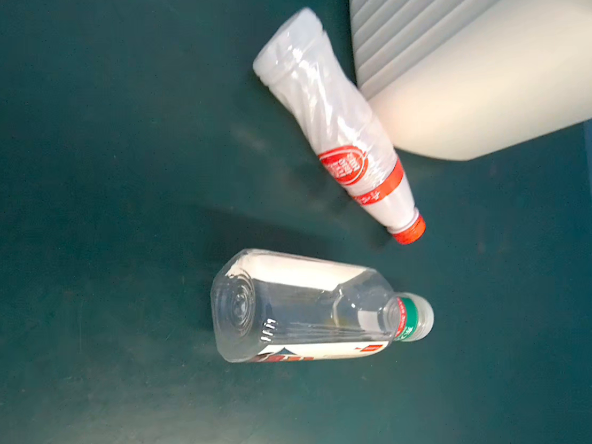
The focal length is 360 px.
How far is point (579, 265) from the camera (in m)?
0.572
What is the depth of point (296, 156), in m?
0.315
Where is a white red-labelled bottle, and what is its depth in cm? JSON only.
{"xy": [298, 69], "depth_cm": 25.2}
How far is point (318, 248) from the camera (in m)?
0.316
